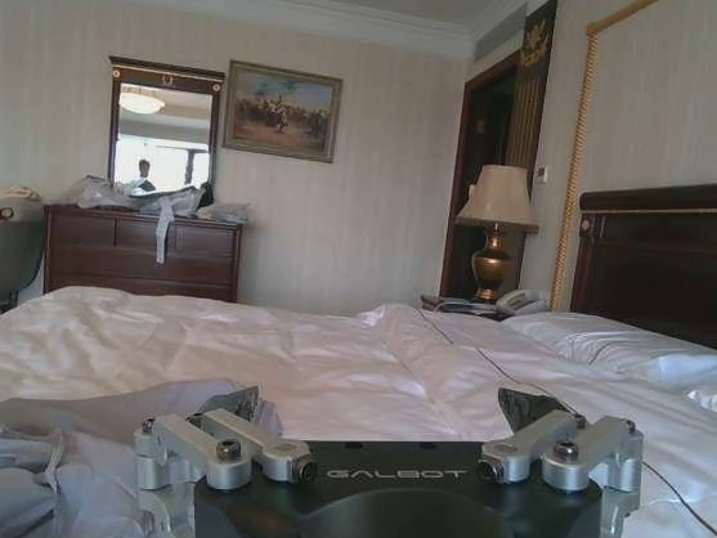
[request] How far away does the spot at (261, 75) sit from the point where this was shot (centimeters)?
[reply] 363.8 cm
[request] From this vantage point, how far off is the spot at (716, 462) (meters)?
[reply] 0.675 m
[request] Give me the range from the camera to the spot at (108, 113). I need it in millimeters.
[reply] 3474 mm
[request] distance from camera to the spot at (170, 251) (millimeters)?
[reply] 3178 mm
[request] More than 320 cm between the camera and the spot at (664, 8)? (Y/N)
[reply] N
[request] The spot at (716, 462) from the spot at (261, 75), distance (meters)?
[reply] 3.593 m
